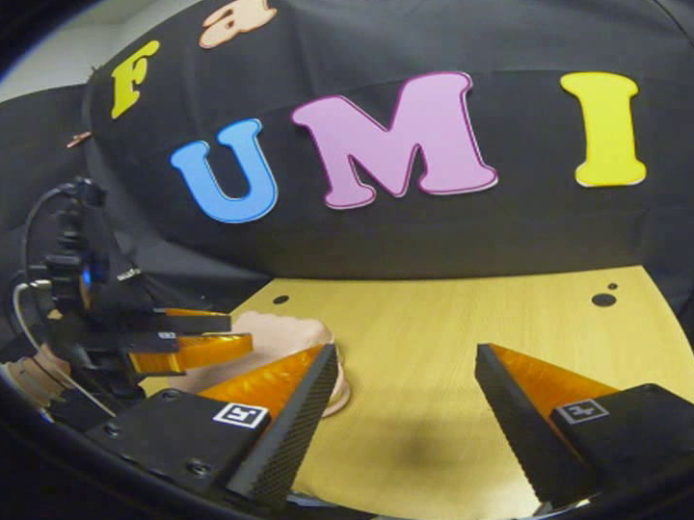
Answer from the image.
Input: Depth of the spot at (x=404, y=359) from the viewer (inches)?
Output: 20.4in
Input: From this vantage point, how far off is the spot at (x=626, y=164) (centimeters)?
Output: 34.1cm
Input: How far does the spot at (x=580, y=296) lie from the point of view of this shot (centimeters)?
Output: 48.0cm
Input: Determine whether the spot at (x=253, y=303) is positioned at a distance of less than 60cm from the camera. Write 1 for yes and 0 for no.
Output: 0
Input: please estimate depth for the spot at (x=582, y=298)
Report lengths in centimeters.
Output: 47.3cm
